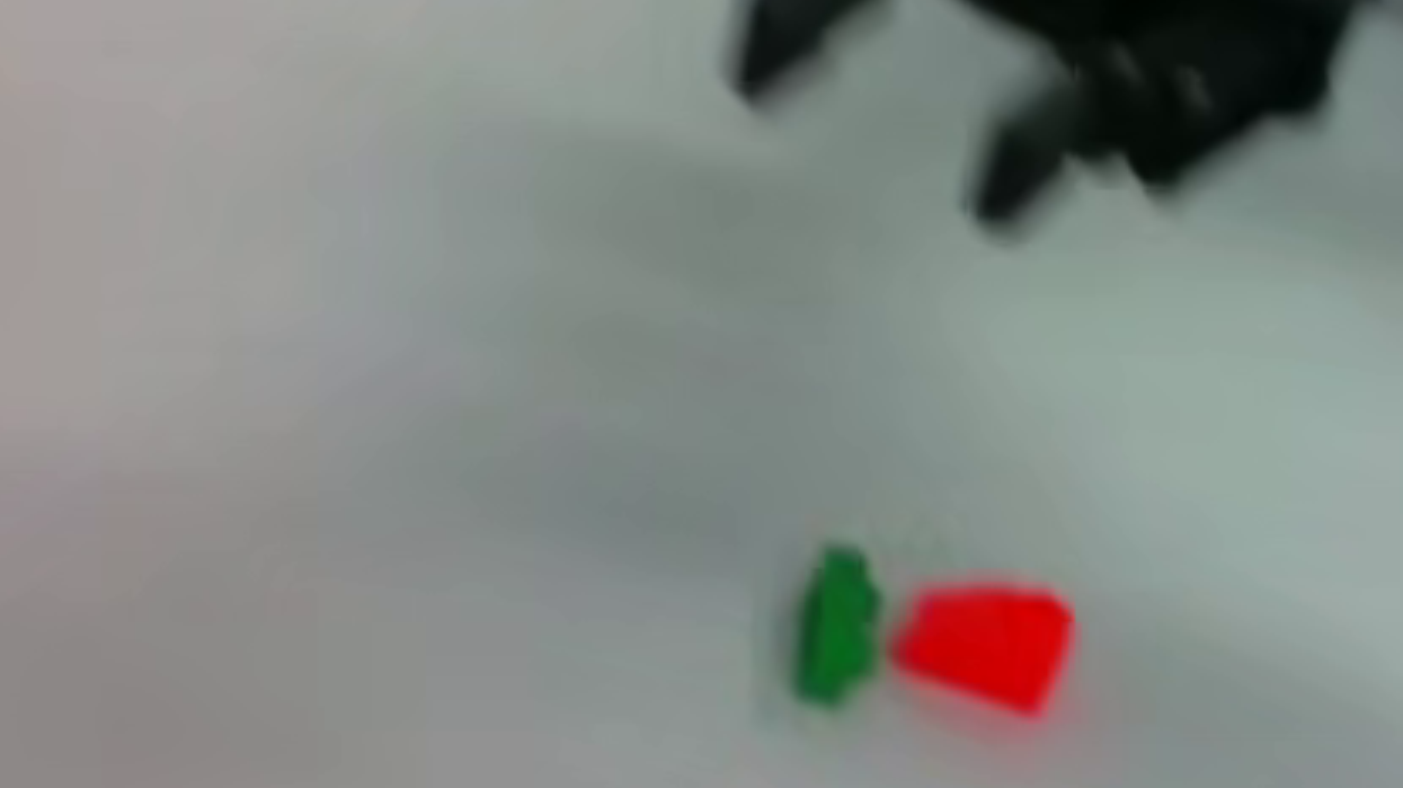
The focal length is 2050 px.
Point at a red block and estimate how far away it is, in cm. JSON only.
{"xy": [985, 640], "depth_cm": 41.7}
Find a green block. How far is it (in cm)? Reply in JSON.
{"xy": [836, 654], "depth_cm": 40.1}
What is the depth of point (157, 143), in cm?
49.1
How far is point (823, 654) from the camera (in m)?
0.400
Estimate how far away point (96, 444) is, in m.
0.405
